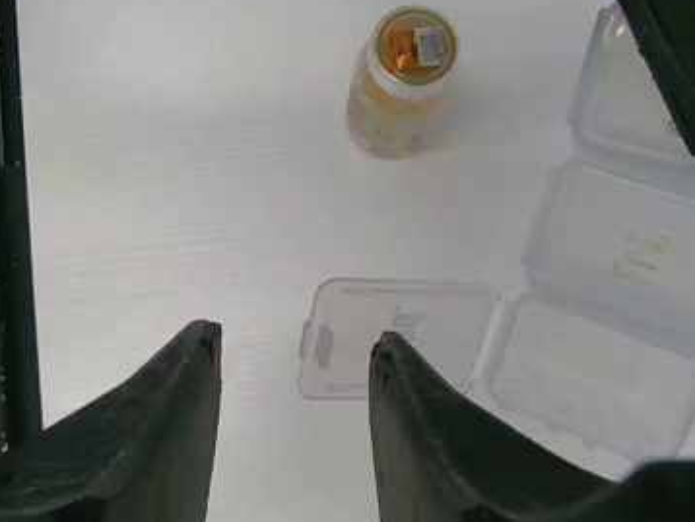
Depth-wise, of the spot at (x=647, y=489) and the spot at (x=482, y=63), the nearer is the spot at (x=647, y=489).
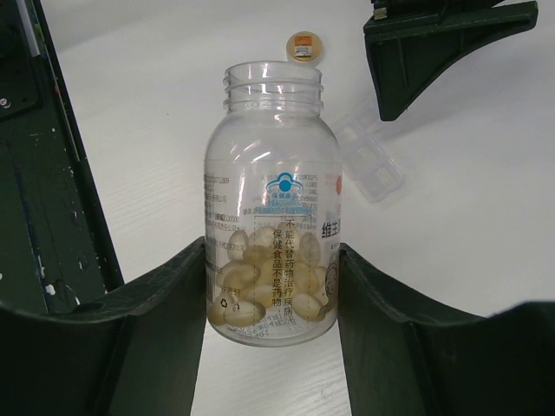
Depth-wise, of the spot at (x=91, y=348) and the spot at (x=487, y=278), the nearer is the spot at (x=91, y=348).
